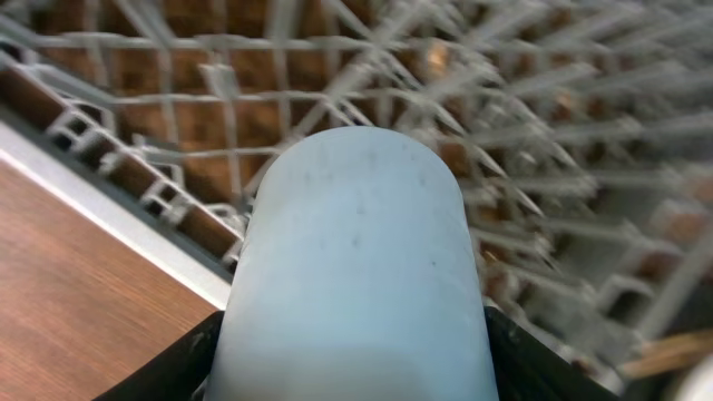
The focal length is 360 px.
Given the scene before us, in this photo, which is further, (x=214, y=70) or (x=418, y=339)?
(x=214, y=70)

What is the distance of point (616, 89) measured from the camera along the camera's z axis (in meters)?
0.332

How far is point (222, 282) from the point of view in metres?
0.242

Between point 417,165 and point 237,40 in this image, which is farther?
point 237,40

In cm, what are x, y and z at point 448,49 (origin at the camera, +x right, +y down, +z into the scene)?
(7.1, -11.9, 28.1)

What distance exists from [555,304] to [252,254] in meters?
0.316

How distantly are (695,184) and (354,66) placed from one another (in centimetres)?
29.3

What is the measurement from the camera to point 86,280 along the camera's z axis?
0.247 meters

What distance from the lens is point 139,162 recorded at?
0.787ft

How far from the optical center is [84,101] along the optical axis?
0.224 meters

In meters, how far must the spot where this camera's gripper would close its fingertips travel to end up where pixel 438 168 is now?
0.049

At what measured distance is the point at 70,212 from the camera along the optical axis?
24.1 centimetres

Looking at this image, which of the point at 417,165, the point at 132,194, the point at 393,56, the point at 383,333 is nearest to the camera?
the point at 383,333

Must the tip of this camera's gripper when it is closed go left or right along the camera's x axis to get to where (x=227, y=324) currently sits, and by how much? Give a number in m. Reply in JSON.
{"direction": "left", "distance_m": 0.027}

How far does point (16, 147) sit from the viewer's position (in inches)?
7.99

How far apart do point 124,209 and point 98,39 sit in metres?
0.109

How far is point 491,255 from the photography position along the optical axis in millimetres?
322

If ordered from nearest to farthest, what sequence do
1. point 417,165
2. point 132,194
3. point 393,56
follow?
point 417,165
point 132,194
point 393,56

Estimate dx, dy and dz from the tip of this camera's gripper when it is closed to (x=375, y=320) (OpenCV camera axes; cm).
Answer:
(0.4, -1.2, -2.9)

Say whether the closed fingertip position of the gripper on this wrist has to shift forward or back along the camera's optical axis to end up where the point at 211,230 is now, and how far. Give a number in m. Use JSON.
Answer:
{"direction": "forward", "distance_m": 0.162}

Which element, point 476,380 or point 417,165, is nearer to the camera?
point 476,380

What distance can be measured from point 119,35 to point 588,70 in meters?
0.375

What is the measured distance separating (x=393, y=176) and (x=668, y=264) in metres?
0.290

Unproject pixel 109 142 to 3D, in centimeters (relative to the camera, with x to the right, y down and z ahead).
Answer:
(-16.1, -3.9, 23.3)

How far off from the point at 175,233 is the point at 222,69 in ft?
0.385

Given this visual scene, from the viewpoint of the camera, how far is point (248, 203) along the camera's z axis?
258mm

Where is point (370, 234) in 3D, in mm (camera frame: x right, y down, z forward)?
(3, 7, 77)
